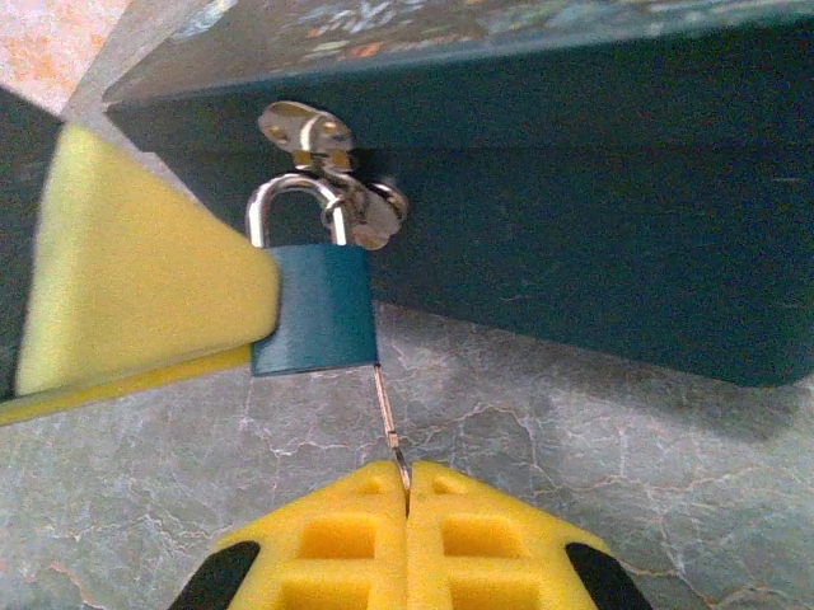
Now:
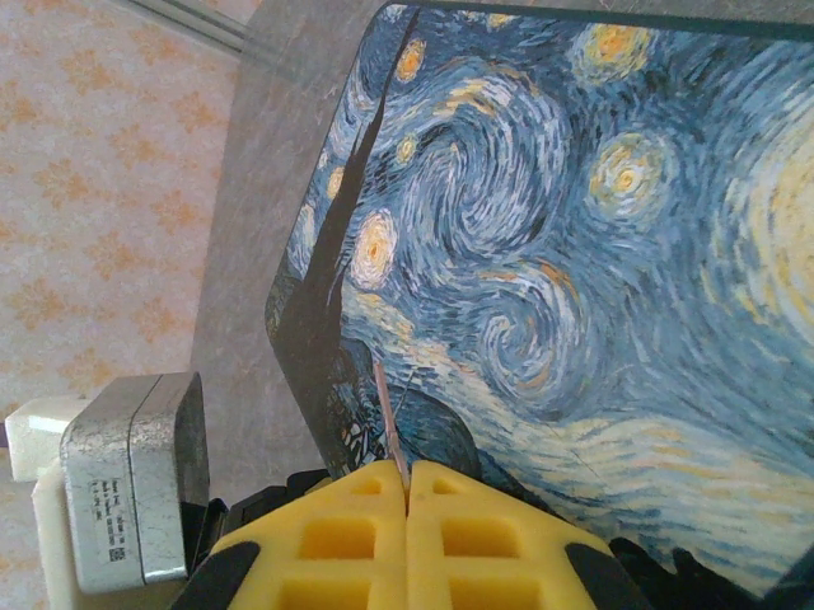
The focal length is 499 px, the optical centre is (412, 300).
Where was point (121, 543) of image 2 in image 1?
out of view
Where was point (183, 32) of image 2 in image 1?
out of view
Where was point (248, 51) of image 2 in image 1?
out of view
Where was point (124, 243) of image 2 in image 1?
out of view
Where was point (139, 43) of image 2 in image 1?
out of view
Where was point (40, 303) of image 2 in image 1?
out of view
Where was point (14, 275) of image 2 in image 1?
out of view
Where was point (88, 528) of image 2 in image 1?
out of view
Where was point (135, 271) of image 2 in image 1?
out of view
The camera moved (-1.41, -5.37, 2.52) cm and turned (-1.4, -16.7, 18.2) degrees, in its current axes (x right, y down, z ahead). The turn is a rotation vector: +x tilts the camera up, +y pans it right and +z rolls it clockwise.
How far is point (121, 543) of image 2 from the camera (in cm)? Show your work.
Same point in image 1: out of view, so can't triangulate
Depth by eye ≈ 11.0 cm
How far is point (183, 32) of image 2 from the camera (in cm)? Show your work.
Same point in image 1: out of view, so can't triangulate
Depth by eye ≈ 65.9 cm
